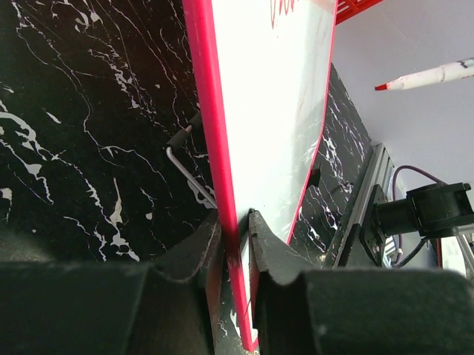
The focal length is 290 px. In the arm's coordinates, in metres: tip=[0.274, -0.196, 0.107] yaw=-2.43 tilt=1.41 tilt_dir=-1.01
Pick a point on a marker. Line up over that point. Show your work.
Marker: at (461, 69)
Where the gripper would land: (142, 250)
Gap right in the picture ≈ 0.073 m
Gap up in the picture ≈ 0.078 m
Picture right, in the arm's axes = (cos(yaw), sin(yaw)) = (cos(-2.43), sin(-2.43)) = (-0.757, -0.653)
Picture up, in the arm's axes = (-sin(yaw), cos(yaw)) = (0.653, -0.757)
Move = gap right * picture right + gap up * picture up = 0.073 * (-0.757, -0.653) + 0.078 * (0.653, -0.757) = (-0.004, -0.107) m
New position = tip + move = (0.274, -0.196) + (-0.004, -0.107) = (0.270, -0.303) m
Length of the move = sqrt((-0.004)^2 + (-0.107)^2) = 0.107 m
Lined up before moving (within 0.02 m)? 0.107 >= 0.02, so no
